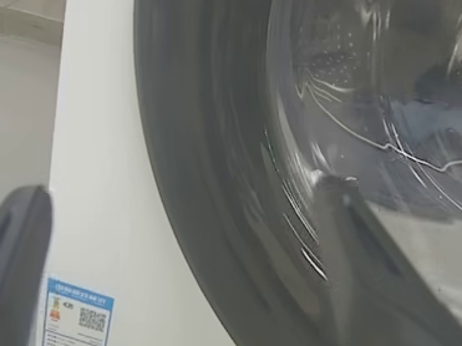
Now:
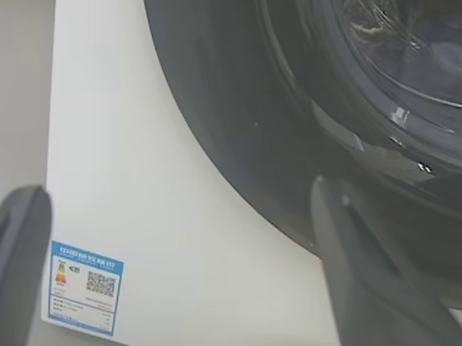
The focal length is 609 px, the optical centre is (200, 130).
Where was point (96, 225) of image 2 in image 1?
[88, 261]
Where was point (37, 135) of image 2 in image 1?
[33, 183]
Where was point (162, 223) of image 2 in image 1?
[150, 261]
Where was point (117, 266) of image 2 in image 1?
[108, 303]
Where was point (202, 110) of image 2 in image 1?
[187, 157]
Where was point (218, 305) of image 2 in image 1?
[201, 340]
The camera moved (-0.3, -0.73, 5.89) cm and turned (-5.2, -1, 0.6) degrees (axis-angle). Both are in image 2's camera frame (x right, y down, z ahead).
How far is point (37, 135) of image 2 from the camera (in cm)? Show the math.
In image 1: (33, 183)
Lens distortion: small
Without the rotation = (33, 183) rotated by (5.2, 1, -0.6) degrees = (45, 129)
Shift in x = 45 − 37 = 8 px, too small to triangulate
Estimated depth ≈ 88.4 cm
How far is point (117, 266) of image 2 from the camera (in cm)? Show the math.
In image 1: (108, 303)
Lens distortion: small
Without the rotation = (108, 303) rotated by (5.2, 1, -0.6) degrees = (122, 245)
Shift in y = 245 − 266 = -21 px
Pixels from centre = 245 − 130 = 115 px
Depth = (focal length × move down − pixels from centre × move ahead) ÷ shift = (609 × (-0.73) − 115 × 5.89) ÷ (-21) = (-444.57 − 677.35) ÷ (-21) = -1121.92 ÷ (-21) = 53.4 cm
